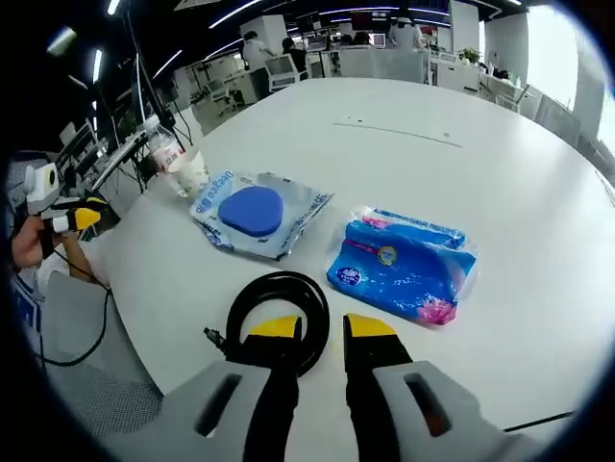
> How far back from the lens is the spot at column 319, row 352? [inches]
Around 5.7 in.
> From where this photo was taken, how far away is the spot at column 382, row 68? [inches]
Estimated at 30.8 in.
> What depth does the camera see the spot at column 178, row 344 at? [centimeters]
I'd say 16.3 cm.
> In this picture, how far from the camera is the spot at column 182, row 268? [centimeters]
It's 23.3 cm away.
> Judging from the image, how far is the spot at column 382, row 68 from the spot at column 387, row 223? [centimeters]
Roughly 103.1 cm.
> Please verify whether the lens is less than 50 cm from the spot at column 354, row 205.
Yes
